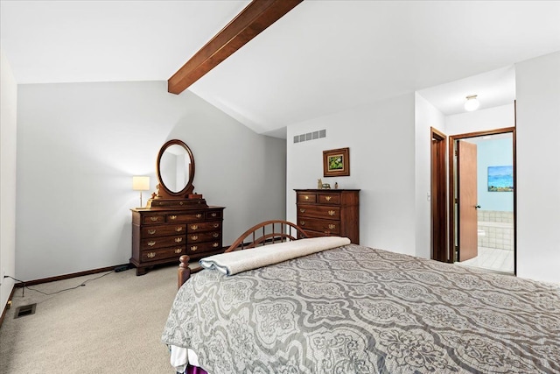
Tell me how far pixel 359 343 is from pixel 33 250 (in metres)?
4.29

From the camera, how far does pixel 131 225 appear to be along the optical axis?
4.23m

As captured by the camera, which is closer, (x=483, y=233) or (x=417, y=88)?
(x=417, y=88)

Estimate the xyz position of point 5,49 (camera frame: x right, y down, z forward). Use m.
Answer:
(-2.50, -1.25, 2.46)

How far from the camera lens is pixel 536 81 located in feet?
8.86

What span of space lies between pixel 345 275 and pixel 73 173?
13.1ft

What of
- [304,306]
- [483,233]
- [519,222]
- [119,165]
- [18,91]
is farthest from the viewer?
[483,233]

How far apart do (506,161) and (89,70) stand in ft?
26.5

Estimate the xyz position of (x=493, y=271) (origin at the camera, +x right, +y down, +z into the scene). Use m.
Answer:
(3.06, 1.21, 3.85)

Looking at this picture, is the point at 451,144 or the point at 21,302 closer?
the point at 21,302

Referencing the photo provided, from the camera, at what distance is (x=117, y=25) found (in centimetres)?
262

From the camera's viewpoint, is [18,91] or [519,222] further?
[18,91]

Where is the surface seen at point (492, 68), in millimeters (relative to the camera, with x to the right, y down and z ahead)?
(2286, -1273, 2900)

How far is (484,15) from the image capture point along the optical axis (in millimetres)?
2348

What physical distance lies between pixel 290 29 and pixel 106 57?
221 cm

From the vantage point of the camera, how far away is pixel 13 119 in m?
3.06

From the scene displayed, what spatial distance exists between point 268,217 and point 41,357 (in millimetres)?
4496

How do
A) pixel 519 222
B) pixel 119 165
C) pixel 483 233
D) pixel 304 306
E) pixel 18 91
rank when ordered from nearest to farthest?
1. pixel 304 306
2. pixel 519 222
3. pixel 18 91
4. pixel 119 165
5. pixel 483 233

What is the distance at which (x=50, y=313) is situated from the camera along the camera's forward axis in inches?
104

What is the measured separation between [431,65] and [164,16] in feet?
9.49

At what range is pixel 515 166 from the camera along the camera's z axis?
114 inches

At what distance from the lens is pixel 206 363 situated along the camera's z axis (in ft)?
4.30

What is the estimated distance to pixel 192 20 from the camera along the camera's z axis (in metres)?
2.88
